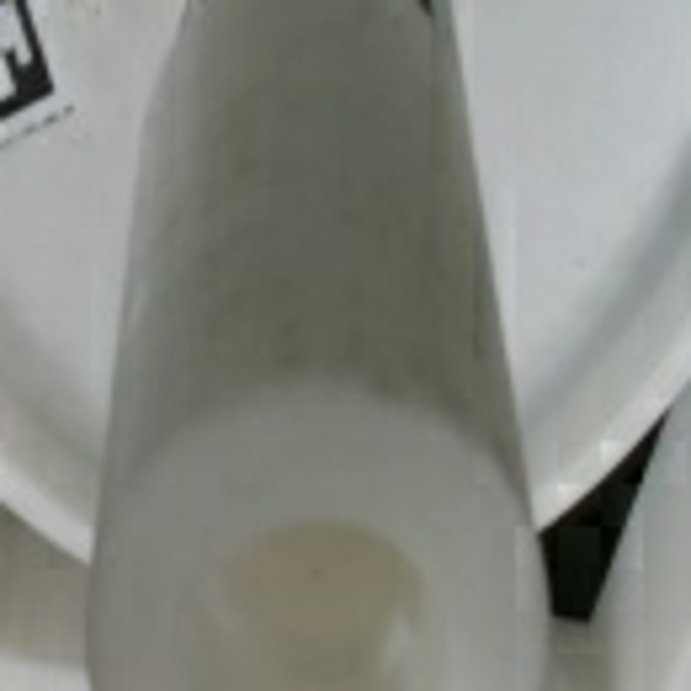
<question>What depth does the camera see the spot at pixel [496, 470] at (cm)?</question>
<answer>about 7.0 centimeters</answer>
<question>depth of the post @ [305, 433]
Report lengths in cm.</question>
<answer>about 6.7 centimeters</answer>
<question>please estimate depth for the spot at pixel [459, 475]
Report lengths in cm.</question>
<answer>about 6.9 centimeters</answer>
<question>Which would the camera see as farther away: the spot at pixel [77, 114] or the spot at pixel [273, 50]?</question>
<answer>the spot at pixel [77, 114]</answer>
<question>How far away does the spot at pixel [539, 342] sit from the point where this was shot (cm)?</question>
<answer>about 19.7 centimeters</answer>
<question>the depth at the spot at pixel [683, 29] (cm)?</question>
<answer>about 17.0 centimeters</answer>
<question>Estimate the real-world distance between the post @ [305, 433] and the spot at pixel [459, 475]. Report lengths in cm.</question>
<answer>about 1.3 centimeters</answer>
